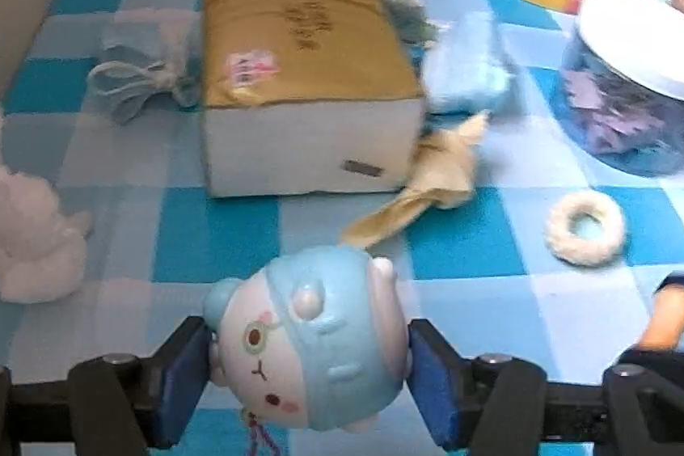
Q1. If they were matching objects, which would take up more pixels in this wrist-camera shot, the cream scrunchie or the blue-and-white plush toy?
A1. The blue-and-white plush toy

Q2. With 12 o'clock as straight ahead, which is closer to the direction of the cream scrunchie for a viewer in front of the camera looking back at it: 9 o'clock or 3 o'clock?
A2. 9 o'clock

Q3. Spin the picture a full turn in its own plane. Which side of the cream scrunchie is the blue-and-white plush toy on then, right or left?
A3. Left

